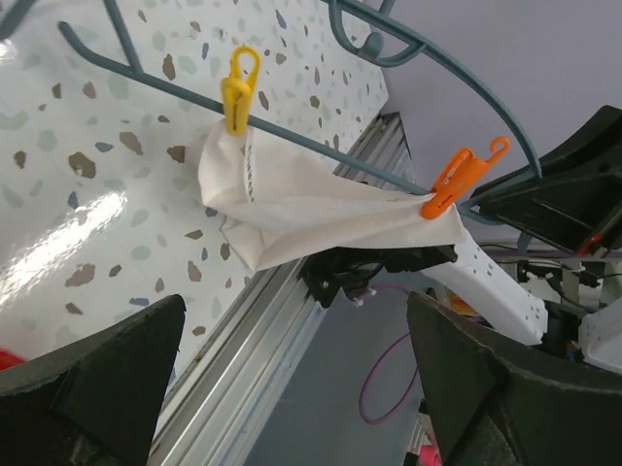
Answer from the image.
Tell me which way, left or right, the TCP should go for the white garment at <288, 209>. To bring the tool in line with the white garment at <288, 209>, nudge it left.
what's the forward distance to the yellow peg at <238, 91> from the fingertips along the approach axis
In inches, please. In the gripper's forward direction, the gap from the tips to the yellow peg at <238, 91> measures 4.7in.
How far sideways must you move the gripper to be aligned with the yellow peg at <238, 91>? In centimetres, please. The side-to-side move that centers the gripper on the yellow peg at <238, 91> is 3.5cm left.
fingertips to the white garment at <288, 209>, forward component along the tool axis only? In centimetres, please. Along where the gripper points, the separation between its tips and the white garment at <288, 209> is 12.8cm.
